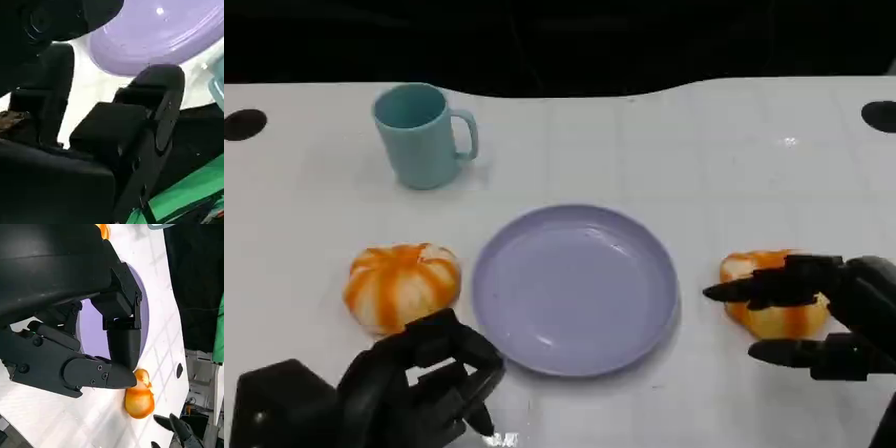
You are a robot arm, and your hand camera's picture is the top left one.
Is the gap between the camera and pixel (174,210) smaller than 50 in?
yes

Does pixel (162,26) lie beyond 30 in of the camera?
no

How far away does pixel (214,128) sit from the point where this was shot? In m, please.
0.983 m

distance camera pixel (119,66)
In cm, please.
34.8 cm

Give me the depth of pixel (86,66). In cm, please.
35.4 cm

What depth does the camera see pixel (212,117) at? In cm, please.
99.6 cm

